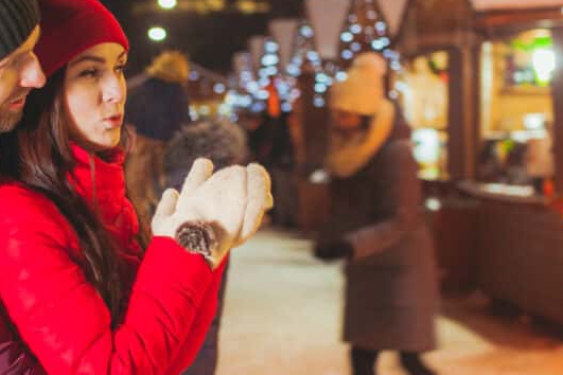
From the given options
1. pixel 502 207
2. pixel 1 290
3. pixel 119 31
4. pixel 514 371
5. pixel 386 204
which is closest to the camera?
pixel 1 290

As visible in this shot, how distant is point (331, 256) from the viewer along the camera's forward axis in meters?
4.60

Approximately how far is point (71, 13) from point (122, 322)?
572mm

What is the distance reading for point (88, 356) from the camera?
1.53 meters

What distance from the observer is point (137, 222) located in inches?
82.2

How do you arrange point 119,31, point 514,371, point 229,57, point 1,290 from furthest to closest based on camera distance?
point 229,57 > point 514,371 > point 119,31 > point 1,290

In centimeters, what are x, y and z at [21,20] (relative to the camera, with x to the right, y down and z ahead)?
(-42, -27, 157)

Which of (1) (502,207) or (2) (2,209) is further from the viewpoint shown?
(1) (502,207)

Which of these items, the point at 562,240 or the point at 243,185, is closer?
the point at 243,185

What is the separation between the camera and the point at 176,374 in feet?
6.01

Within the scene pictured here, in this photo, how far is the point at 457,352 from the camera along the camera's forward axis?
7457 millimetres

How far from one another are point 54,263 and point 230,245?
1.05 ft

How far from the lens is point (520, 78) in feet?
36.3

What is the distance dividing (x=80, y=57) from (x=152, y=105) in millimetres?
2266

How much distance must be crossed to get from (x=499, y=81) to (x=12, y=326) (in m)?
10.0

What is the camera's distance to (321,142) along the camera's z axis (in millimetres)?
16711

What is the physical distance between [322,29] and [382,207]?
39.1ft

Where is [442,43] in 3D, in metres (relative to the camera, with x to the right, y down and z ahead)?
(1.67, -1.50, 10.35)

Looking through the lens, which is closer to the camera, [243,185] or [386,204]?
[243,185]

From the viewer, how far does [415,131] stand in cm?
1292

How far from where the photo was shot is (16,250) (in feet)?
5.11

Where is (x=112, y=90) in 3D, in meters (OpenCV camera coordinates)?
(-0.32, -0.18, 1.85)

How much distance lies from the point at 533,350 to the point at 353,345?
10.1 ft
